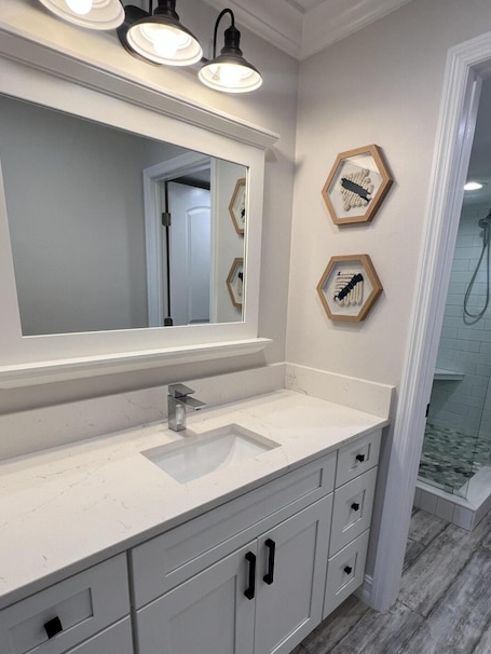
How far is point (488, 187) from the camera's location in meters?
2.66

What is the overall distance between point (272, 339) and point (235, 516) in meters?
0.94

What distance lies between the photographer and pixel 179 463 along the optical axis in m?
1.18

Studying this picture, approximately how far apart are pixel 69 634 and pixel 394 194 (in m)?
1.58

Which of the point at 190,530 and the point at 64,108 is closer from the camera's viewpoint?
the point at 190,530

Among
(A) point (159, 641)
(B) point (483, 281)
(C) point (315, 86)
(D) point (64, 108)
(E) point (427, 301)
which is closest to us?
(A) point (159, 641)

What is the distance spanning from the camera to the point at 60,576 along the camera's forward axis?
1.98 ft

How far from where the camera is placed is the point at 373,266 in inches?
57.9

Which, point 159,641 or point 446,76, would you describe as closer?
point 159,641

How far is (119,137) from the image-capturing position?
4.00 feet

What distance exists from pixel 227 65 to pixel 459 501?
242 cm

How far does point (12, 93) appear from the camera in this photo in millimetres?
1010

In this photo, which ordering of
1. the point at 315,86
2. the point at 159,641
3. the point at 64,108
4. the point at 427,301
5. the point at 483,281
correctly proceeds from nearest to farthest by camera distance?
the point at 159,641, the point at 64,108, the point at 427,301, the point at 315,86, the point at 483,281

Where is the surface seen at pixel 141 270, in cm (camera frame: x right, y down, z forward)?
(-35, -18, 130)

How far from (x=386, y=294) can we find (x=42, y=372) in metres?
1.21

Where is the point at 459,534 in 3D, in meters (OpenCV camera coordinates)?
(1.23, 1.20, 1.96)

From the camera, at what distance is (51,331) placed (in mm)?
1088

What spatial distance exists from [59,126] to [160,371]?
0.79m

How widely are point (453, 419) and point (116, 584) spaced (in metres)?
3.07

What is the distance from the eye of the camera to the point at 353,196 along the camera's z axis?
1523 millimetres

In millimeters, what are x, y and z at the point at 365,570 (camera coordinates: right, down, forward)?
(531, 1082, 1485)

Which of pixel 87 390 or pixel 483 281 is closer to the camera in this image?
pixel 87 390

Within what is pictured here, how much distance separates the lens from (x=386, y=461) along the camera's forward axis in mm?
1418
